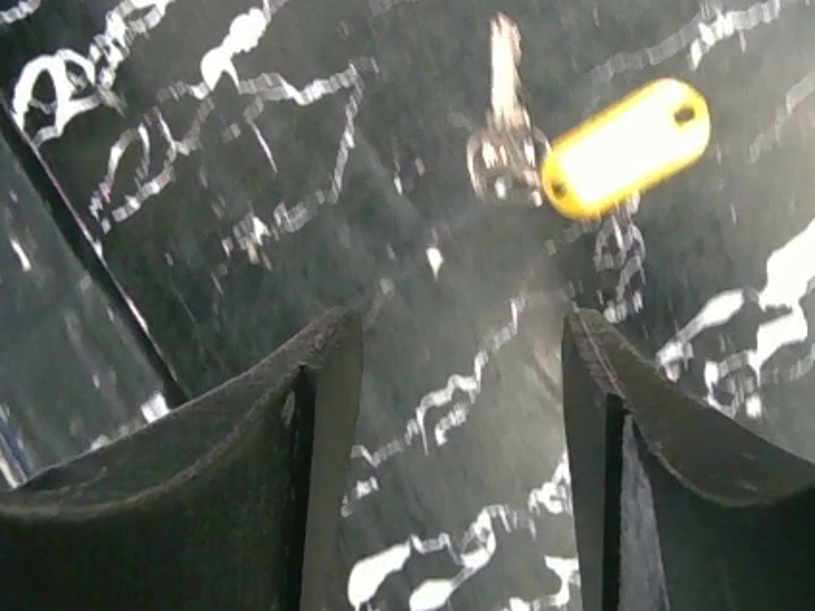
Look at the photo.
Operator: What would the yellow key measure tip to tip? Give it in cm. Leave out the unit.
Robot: 5.0
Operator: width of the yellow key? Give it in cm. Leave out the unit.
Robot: 2.4
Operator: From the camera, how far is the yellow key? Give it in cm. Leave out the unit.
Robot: 22.7
